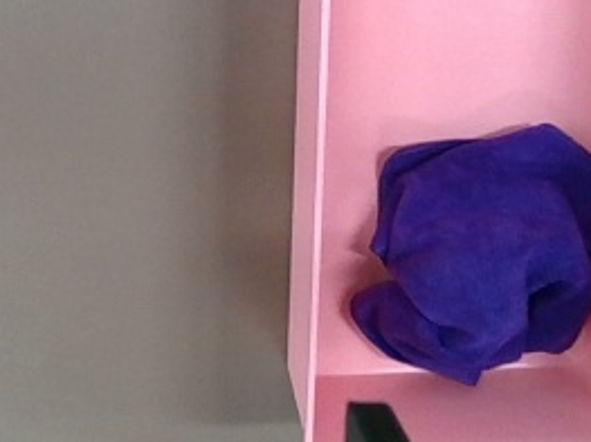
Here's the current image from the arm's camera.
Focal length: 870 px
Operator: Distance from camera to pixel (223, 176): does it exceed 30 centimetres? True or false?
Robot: True
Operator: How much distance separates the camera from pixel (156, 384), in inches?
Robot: Maybe 25.3 inches.
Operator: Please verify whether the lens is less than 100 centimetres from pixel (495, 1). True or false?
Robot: True
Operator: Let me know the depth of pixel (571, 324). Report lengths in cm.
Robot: Somewhere near 66.4 centimetres.
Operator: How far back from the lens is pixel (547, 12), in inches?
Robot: About 24.1 inches.
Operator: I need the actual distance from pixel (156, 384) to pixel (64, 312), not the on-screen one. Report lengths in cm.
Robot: I'd say 8.7 centimetres.
